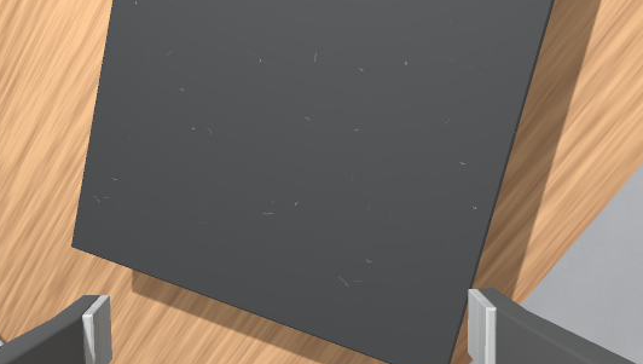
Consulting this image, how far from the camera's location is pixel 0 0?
0.263 m

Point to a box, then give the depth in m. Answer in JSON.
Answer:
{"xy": [324, 80], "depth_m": 0.186}

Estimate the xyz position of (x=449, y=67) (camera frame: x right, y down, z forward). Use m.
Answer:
(0.036, -0.033, 0.176)

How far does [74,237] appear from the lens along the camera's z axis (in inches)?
8.62

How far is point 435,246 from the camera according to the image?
0.609 ft

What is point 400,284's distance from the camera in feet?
0.624

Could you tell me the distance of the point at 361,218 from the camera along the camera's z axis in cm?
19.0

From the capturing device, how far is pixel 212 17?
0.193 metres

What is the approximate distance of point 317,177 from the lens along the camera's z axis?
0.192 metres

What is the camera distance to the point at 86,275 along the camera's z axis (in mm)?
272
